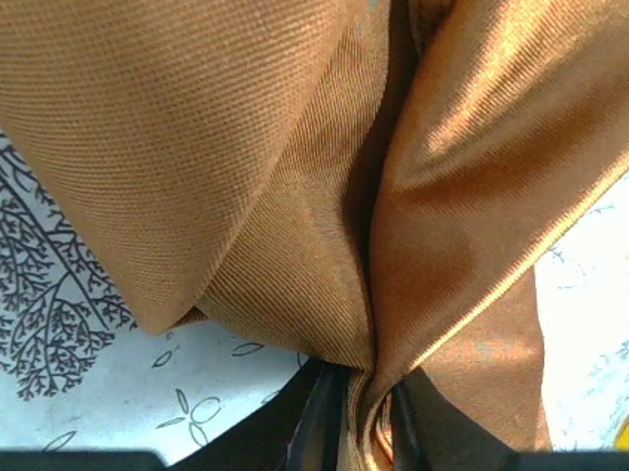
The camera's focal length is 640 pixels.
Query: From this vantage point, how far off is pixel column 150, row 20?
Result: 2.7 inches.
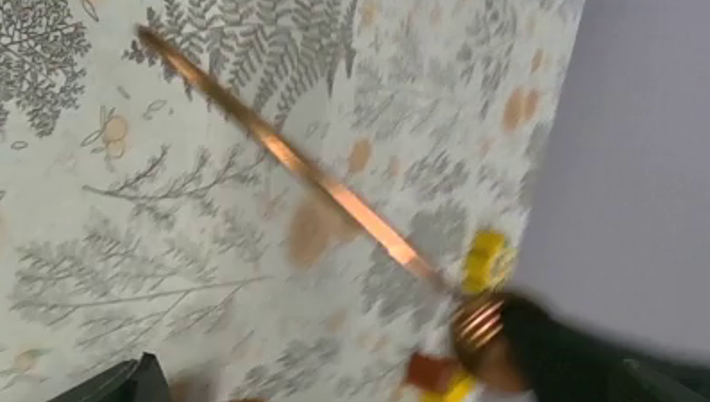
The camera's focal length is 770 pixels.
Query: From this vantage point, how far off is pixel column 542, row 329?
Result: 12.0 inches.
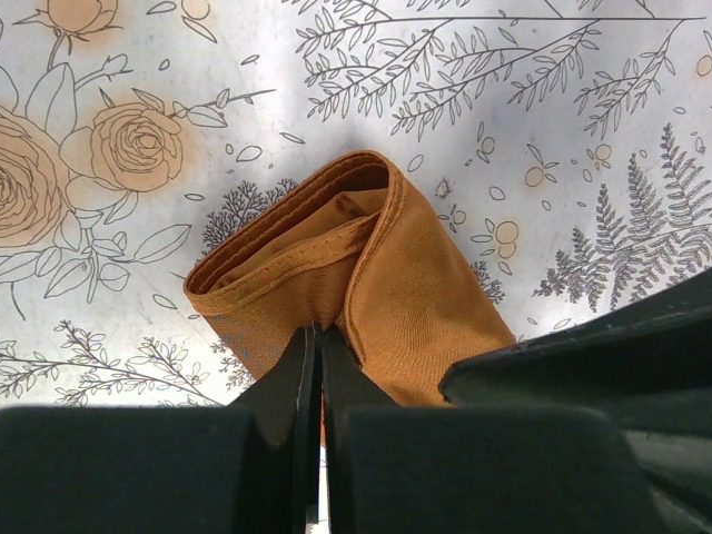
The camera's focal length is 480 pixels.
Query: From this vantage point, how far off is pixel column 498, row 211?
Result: 7.6 inches.
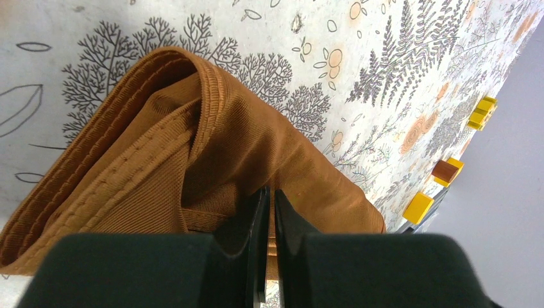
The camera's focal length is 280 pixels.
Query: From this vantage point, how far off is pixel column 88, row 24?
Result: 2.8 inches.
